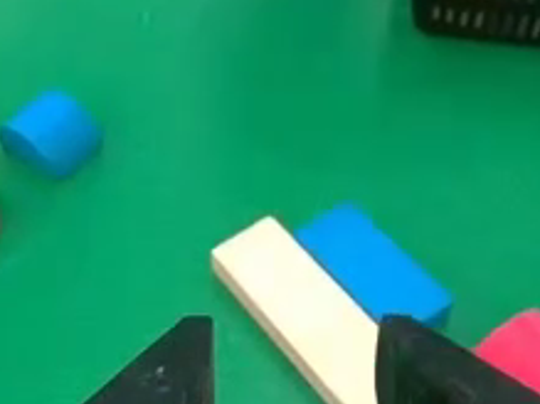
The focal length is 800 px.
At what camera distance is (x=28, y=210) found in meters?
0.341

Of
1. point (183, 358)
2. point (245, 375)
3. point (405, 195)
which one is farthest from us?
point (405, 195)

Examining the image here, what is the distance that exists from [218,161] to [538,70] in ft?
0.528

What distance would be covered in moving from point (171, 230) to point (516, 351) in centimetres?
14.3

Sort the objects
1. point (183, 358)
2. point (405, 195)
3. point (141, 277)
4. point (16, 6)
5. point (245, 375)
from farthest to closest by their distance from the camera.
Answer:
point (16, 6)
point (405, 195)
point (141, 277)
point (245, 375)
point (183, 358)

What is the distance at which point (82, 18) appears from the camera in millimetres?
424

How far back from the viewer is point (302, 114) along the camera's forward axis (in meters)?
0.376

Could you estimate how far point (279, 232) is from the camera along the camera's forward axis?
311 millimetres

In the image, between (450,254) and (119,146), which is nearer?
(450,254)

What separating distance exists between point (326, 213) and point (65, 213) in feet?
0.368

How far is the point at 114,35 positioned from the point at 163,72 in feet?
0.134

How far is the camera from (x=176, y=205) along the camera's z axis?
0.342 metres

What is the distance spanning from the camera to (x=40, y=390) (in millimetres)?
287

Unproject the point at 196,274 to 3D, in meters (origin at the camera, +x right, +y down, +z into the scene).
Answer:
(-0.030, 0.029, 0.319)

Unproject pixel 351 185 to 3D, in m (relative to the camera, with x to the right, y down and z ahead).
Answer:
(0.034, -0.007, 0.347)

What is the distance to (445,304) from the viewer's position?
0.958 ft

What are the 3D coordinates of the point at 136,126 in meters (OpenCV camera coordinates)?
(-0.063, -0.035, 0.372)

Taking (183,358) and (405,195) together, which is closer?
(183,358)

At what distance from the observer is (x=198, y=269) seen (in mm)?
321

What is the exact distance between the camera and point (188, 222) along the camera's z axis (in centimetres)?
33.6

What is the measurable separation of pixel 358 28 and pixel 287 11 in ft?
0.129

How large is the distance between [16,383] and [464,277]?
17.6 centimetres

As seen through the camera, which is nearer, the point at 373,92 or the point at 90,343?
the point at 90,343
